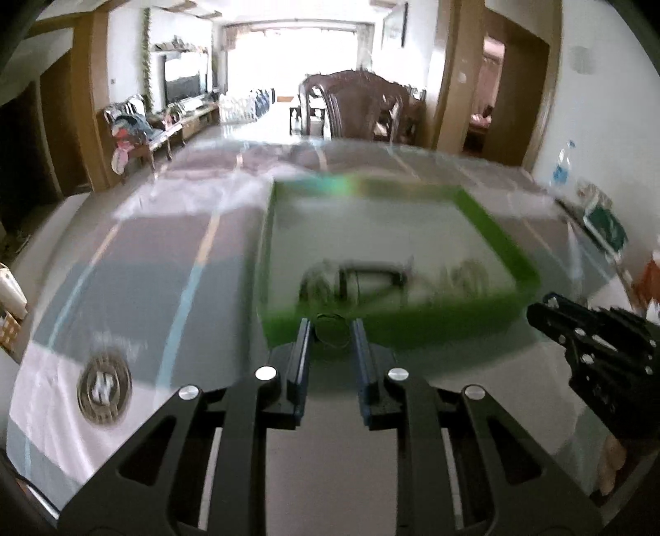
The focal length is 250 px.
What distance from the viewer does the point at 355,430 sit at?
0.545 feet

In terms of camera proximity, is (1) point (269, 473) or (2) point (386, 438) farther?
(2) point (386, 438)

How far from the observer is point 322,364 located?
209mm

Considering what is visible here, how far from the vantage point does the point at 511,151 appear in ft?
7.640

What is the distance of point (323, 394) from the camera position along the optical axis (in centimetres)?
18.8

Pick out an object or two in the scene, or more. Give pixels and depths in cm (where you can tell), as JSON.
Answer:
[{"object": "round patterned bracelet", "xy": [104, 388]}, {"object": "green tray", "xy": [512, 243], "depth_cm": 24.3}]

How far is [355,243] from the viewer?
1.045 feet

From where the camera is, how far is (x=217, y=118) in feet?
12.659

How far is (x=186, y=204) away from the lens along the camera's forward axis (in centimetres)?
38.5

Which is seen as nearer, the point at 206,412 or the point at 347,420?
the point at 206,412

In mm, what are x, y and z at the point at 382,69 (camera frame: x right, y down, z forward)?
(957, -3500, 3579)

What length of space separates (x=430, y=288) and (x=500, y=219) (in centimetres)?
31.2

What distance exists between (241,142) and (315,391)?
667mm

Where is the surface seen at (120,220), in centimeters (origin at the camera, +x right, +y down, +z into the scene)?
(-38.7, -7.6, 34.6)

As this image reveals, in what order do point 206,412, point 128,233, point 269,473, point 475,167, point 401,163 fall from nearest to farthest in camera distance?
point 206,412
point 269,473
point 128,233
point 401,163
point 475,167

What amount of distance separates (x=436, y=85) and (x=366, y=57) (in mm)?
3835

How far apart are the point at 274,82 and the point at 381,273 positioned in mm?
5850

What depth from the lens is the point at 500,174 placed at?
661 mm
